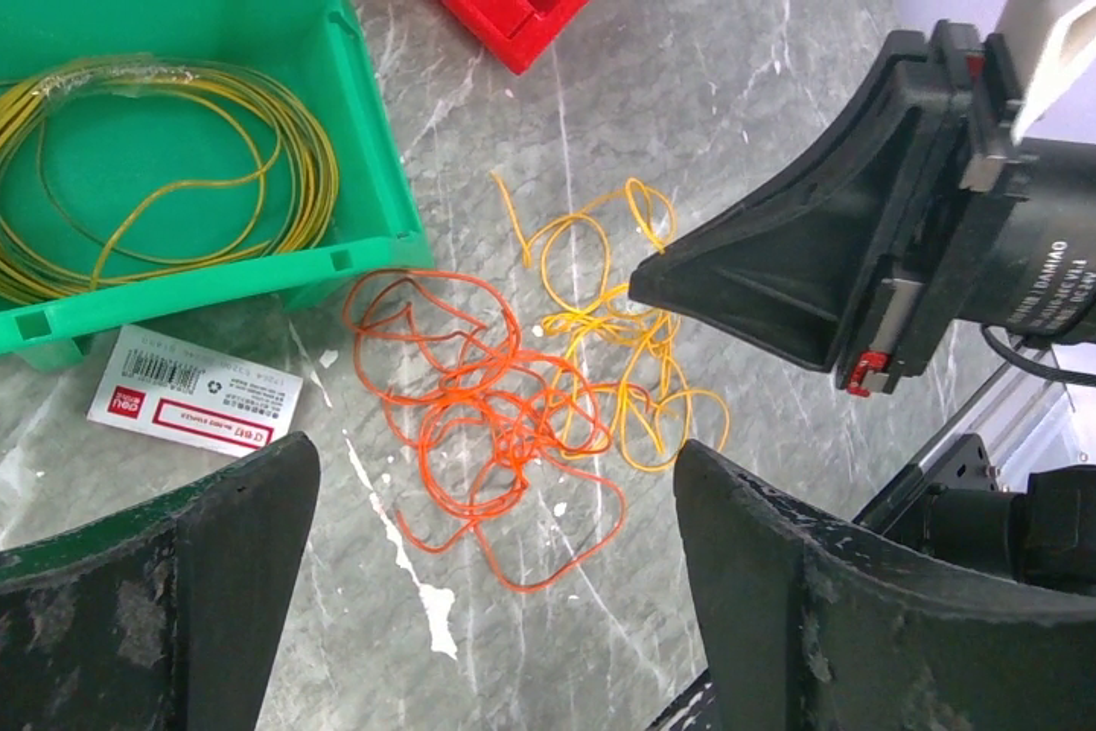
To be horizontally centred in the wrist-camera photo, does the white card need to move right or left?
right
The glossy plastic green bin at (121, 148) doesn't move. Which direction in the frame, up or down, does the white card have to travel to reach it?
up
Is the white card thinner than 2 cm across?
No
